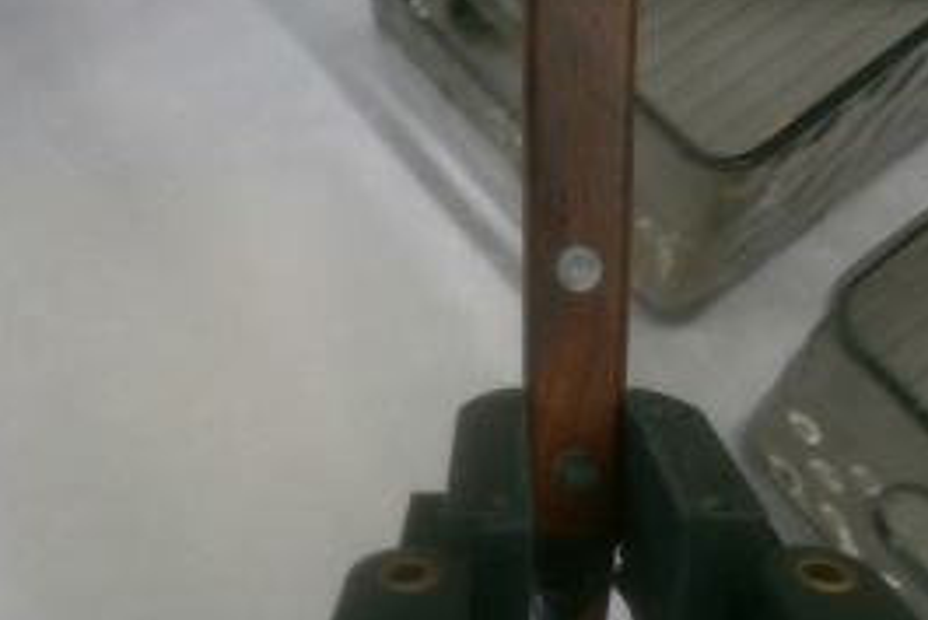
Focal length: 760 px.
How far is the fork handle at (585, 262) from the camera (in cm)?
8.3
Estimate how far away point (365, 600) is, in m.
0.063
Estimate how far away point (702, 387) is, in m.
0.208
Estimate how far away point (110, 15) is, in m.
0.263
